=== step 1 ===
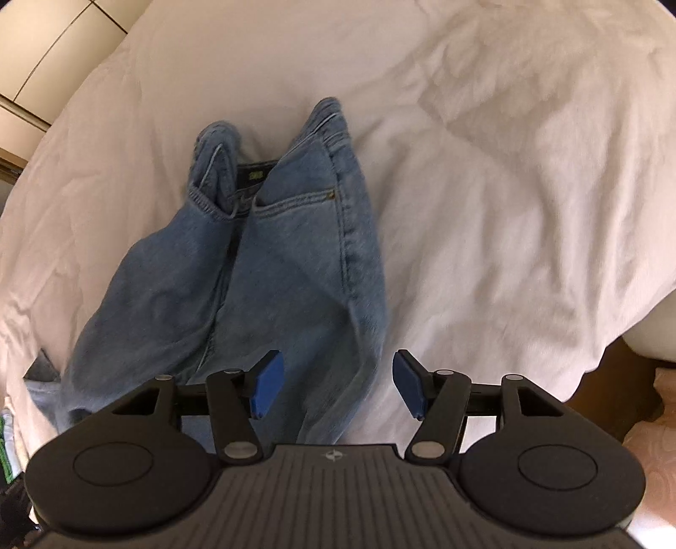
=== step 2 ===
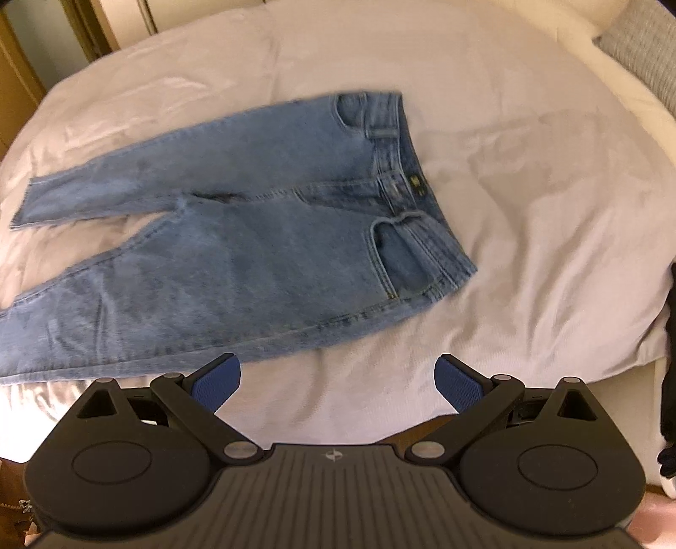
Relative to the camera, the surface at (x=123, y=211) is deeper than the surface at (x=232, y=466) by 40.5 centimetres.
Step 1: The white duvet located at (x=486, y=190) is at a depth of 26.6 centimetres.
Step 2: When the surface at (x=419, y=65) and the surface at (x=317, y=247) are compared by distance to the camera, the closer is the surface at (x=317, y=247).
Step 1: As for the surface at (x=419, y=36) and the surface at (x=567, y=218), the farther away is the surface at (x=419, y=36).
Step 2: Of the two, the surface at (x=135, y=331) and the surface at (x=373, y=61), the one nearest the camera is the surface at (x=135, y=331).
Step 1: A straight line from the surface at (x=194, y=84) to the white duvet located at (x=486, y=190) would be 44.3 centimetres long.
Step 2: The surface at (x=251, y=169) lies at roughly 45.4 centimetres from the camera.
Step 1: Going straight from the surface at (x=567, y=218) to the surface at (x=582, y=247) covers 3.3 centimetres.
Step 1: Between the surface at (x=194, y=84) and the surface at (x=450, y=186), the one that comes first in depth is the surface at (x=450, y=186).
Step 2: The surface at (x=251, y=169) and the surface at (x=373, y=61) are 35.2 centimetres apart.
